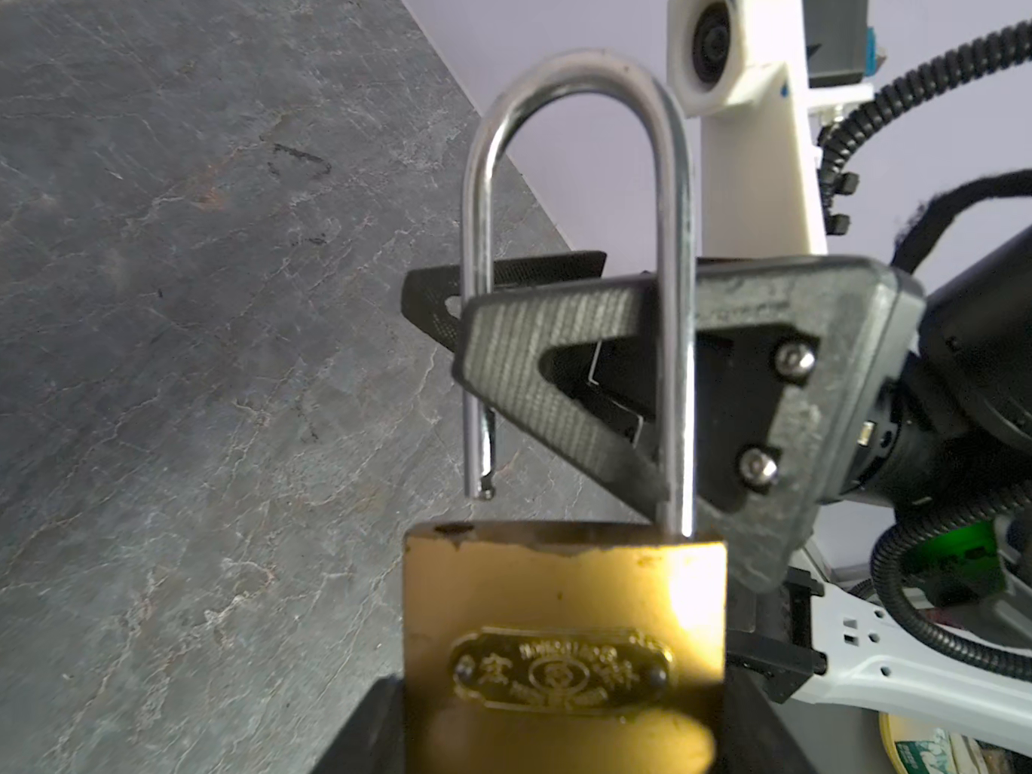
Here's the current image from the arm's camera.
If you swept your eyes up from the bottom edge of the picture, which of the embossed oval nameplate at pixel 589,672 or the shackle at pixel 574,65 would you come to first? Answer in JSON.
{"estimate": "the embossed oval nameplate"}
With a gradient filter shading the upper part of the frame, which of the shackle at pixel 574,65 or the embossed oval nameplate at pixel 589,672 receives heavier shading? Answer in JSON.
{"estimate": "the shackle"}
